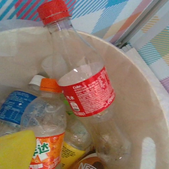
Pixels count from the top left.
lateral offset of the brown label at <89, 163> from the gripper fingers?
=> Left 0.9in.
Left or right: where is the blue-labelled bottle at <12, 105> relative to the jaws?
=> Left.
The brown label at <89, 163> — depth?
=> ~8.7in.
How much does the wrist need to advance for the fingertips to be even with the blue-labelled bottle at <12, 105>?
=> ~3.8in.
